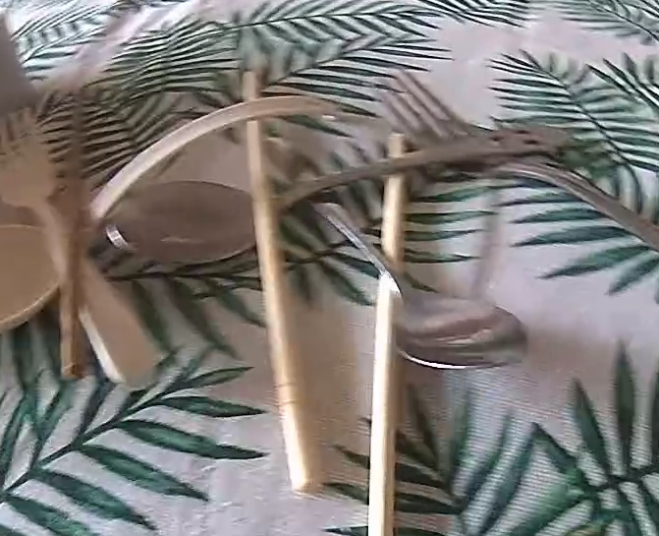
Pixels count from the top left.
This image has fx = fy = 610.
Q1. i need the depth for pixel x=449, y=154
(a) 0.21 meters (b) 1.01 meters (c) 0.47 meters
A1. a

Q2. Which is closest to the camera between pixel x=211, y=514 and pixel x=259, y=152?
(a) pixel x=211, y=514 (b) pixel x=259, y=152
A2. a

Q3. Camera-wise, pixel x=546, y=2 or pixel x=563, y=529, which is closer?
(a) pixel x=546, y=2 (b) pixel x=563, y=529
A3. b

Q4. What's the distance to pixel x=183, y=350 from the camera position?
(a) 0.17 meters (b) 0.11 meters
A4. a

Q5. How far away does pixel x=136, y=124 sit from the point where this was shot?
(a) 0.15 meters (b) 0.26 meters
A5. b

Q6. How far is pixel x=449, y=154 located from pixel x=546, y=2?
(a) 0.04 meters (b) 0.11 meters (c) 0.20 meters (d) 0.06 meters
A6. c

